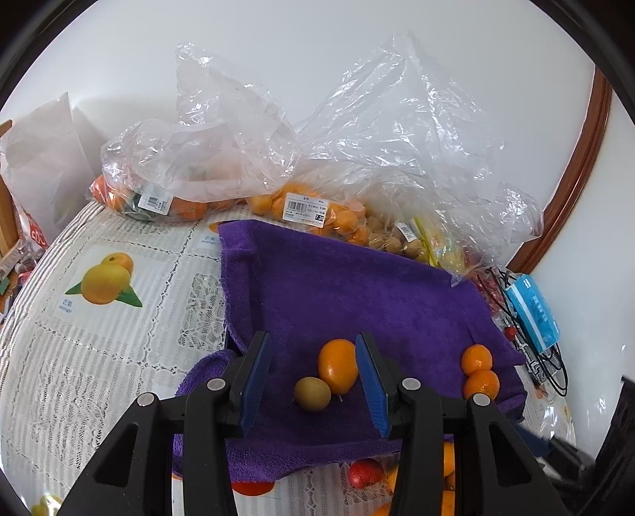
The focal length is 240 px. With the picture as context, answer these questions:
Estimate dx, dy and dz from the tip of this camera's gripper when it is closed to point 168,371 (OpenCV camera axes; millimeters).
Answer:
(-103, 34, 12)

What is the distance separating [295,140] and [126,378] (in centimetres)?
22.8

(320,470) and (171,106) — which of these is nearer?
(320,470)

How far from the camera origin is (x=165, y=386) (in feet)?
0.442

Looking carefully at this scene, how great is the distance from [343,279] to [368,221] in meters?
0.115

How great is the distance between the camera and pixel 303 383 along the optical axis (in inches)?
6.01

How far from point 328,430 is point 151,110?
488mm

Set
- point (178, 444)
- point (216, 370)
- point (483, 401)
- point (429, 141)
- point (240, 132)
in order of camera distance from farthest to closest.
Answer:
point (240, 132) > point (429, 141) > point (216, 370) > point (178, 444) > point (483, 401)

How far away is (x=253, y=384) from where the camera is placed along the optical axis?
0.259 ft

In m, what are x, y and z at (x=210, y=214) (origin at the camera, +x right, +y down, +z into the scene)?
(-0.129, -0.076, 0.279)

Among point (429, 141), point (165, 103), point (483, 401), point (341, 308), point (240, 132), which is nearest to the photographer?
point (483, 401)

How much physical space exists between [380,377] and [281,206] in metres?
0.265

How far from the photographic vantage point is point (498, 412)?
53 millimetres

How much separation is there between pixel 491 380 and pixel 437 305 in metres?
0.136

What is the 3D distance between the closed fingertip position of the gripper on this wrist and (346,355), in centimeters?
5.0

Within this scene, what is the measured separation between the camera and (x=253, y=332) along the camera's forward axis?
0.176 meters

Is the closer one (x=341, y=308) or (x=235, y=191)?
(x=235, y=191)

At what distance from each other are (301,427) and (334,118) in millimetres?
253

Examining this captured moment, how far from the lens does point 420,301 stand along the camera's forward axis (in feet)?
0.967

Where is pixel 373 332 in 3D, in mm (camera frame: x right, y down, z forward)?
(59, 56, 231)

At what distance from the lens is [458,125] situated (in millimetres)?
226

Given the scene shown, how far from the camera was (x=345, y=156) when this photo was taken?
0.171 meters

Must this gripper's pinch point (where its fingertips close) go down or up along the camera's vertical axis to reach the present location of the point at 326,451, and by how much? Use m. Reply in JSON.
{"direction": "down", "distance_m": 0.063}

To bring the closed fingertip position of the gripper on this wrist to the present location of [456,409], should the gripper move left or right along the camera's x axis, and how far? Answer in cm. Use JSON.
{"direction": "right", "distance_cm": 4.8}

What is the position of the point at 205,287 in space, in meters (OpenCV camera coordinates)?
(-0.098, 0.011, 0.205)

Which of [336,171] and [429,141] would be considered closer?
[429,141]

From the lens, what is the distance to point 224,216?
0.288 metres
